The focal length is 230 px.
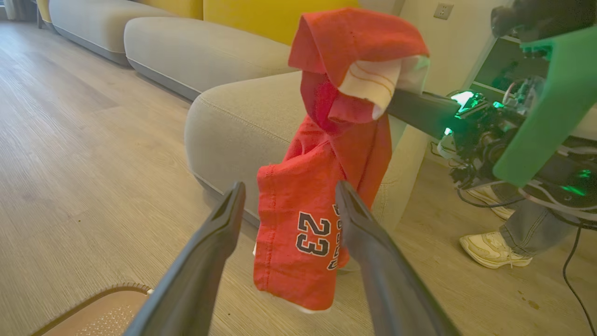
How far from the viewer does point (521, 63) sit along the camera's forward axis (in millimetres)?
1209

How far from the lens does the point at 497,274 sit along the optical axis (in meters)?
0.73

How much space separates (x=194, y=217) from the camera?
0.69 m

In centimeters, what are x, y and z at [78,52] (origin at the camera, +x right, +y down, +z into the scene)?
(-170.0, -84.2, 169.9)

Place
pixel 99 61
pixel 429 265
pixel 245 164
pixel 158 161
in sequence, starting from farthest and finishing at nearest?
pixel 99 61 > pixel 158 161 > pixel 429 265 > pixel 245 164

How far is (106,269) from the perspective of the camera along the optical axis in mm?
518

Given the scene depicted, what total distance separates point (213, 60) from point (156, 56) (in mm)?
478

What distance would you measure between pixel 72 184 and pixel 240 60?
75.9cm

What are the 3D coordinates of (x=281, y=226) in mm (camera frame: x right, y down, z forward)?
(-13, 60, 209)

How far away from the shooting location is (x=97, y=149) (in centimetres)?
85.0

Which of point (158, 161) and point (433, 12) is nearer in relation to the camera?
point (158, 161)

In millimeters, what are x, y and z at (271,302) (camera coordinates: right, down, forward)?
(-59, 337, 534)

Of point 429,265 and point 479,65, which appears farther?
point 479,65

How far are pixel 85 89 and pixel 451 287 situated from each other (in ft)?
6.23

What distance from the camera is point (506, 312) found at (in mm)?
625

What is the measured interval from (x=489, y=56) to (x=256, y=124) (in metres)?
1.56

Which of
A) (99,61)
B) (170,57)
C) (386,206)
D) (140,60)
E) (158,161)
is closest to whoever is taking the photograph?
(386,206)

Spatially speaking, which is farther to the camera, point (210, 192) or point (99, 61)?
point (99, 61)

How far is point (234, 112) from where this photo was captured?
0.54 meters

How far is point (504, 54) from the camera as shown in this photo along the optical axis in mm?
1250

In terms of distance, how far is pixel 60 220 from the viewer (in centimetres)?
59.1

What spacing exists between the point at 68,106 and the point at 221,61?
2.554 ft

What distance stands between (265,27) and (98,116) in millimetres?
1141
